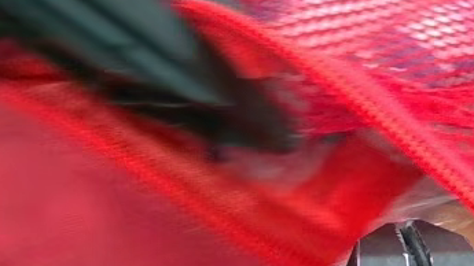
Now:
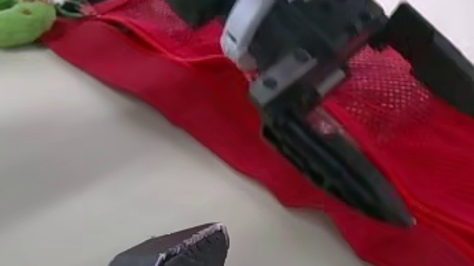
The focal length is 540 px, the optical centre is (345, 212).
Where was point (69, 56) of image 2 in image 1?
out of view
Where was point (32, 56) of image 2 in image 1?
out of view
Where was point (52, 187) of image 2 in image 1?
out of view
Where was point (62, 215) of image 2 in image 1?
out of view
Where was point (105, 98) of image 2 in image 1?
out of view
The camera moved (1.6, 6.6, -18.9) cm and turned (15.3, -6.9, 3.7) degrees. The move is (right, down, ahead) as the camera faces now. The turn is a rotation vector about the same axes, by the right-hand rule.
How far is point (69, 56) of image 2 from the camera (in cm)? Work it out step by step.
Same point in image 1: out of view, so can't triangulate
Depth ≈ 36.3 cm
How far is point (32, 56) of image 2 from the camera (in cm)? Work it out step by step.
Same point in image 1: out of view, so can't triangulate
Depth ≈ 36.4 cm
